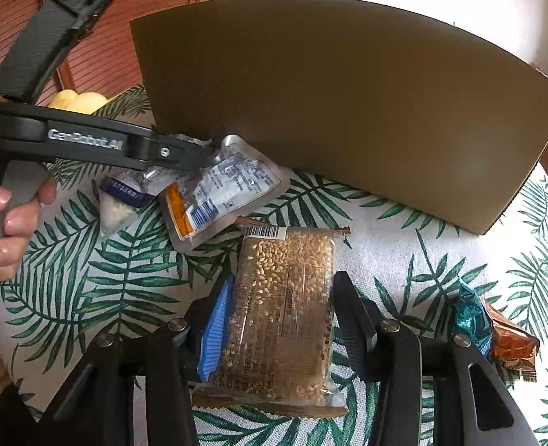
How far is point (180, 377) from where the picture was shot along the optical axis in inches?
2.25

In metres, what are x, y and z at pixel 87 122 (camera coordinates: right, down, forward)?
(-0.078, -0.040, 0.077)

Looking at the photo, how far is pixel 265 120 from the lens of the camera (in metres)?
0.161

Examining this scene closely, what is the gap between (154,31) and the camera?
131mm

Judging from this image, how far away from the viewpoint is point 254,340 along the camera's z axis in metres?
0.095

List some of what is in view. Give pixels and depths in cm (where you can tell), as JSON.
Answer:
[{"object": "tall cardboard box", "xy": [351, 105], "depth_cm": 12.4}, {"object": "teal candy wrapper", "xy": [470, 314], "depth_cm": 9.3}, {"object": "foil pouch", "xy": [220, 191], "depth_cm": 15.5}, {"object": "leaf-print counter", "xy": [85, 290], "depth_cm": 12.3}, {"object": "small white sachet", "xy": [120, 204], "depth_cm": 15.0}, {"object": "clear-wrapped sesame bar", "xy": [282, 318]}]

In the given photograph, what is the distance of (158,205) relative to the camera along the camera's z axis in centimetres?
16.6

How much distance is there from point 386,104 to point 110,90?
958 mm

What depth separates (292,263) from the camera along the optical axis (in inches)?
4.50

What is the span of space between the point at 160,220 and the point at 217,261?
0.176ft

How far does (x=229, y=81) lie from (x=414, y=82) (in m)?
0.114

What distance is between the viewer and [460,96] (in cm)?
8.7

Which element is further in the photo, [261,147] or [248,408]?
[261,147]

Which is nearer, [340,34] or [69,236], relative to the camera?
[340,34]

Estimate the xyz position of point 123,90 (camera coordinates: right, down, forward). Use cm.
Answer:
(-57.3, -48.8, 72.4)

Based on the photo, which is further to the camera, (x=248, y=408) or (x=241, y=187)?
(x=241, y=187)

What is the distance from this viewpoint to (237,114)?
0.547 ft

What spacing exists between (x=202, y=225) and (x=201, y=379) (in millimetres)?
97
